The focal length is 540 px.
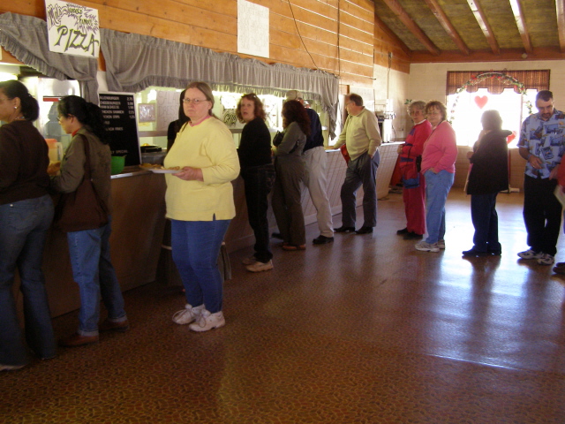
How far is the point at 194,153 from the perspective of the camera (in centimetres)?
325

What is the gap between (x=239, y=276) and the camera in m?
4.83

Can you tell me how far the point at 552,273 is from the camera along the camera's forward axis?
197 inches

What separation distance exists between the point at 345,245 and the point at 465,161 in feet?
21.6

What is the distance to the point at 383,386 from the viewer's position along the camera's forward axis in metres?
2.87

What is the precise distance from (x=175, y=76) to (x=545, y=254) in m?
4.07

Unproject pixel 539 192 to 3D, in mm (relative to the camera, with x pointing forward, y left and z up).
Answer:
(5176, -2480, 191)

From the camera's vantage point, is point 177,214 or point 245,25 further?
point 245,25

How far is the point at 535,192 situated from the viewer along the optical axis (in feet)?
17.1

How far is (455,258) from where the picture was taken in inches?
218

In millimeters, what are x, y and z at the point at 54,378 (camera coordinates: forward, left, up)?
(2924, 1242, -906)

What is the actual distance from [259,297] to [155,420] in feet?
5.89

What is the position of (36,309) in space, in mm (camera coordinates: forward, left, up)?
(3035, 1389, -551)

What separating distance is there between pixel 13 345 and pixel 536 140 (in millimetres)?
4738

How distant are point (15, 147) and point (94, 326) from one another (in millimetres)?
1192

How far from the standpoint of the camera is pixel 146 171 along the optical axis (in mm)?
4129

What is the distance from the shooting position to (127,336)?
11.5ft

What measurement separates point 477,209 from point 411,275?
3.74ft

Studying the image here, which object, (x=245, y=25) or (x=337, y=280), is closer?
(x=337, y=280)

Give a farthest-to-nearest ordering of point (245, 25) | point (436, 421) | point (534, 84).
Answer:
point (534, 84), point (245, 25), point (436, 421)

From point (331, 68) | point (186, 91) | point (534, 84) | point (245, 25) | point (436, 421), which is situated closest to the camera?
point (436, 421)

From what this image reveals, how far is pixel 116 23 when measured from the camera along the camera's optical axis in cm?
470

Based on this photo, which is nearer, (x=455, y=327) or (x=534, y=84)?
(x=455, y=327)
